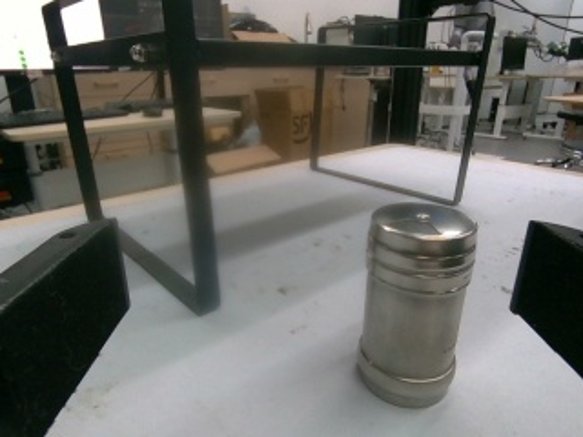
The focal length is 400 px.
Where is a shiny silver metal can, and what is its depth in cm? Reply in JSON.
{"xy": [421, 243], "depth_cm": 14.1}
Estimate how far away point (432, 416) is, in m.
0.164
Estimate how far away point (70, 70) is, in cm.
32.2
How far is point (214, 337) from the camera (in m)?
0.213
